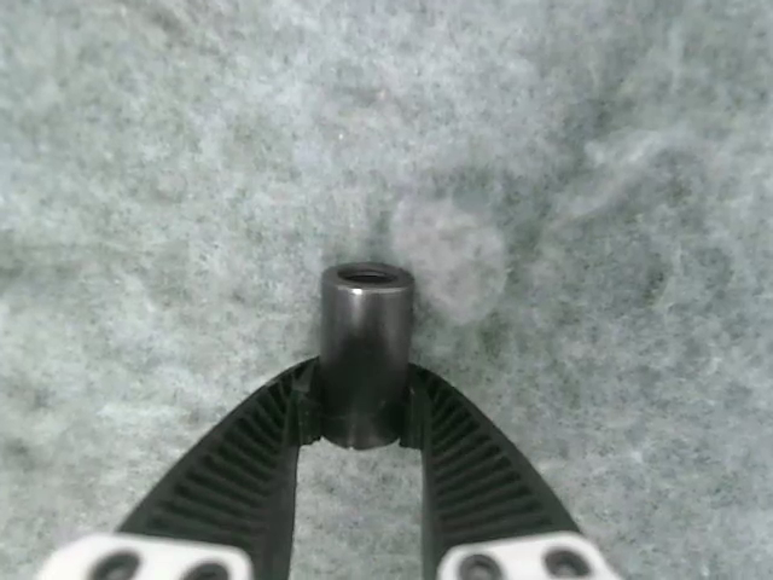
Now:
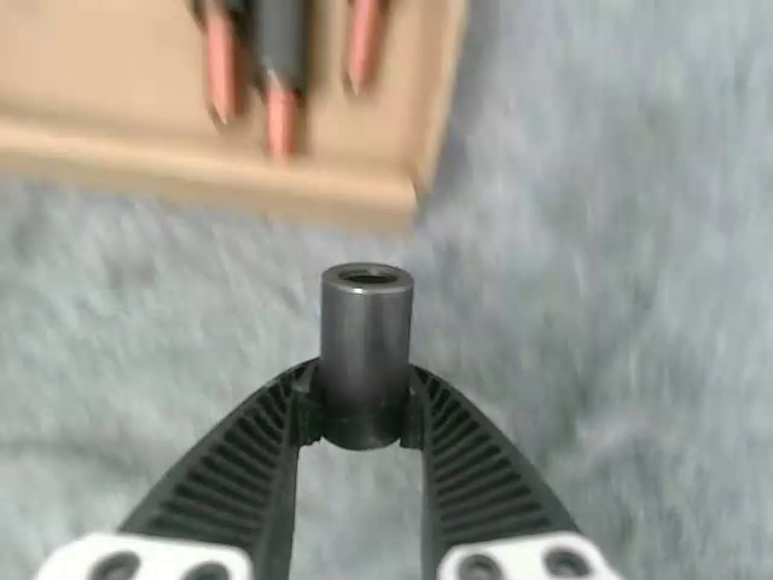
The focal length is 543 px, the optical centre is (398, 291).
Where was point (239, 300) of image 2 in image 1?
[106, 39]
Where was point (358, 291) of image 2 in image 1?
moved
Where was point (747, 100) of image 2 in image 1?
out of view
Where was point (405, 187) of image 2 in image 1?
out of view
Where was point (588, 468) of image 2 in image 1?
[605, 219]
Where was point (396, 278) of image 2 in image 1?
on the gripper
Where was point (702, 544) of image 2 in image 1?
[751, 298]
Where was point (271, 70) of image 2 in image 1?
out of view
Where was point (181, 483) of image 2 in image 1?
on the gripper
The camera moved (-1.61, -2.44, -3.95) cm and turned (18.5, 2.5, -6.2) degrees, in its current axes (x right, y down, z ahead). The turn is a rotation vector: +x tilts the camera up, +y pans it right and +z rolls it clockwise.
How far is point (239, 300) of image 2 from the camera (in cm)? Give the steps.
In image 1: (106, 39)
Lens distortion: small
Corrected for the turn = (106, 39) rotated by (-18.5, -2.5, 6.2) degrees = (123, 199)
Shift in x = 123 - 239 = -116 px
Pixels from centre = 123 - 398 = -275 px
Depth = (focal length * move right - pixels from centre * move ahead) / shift = (543 * (-1.61) - (-275) * (-3.95)) / (-116) = (-874.23 - 1086.25) / (-116) = -1960.48 / (-116) = 16.9 cm
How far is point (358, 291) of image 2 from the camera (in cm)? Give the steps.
In image 1: it moved, so can't triangulate
Depth by eye: about 10.7 cm
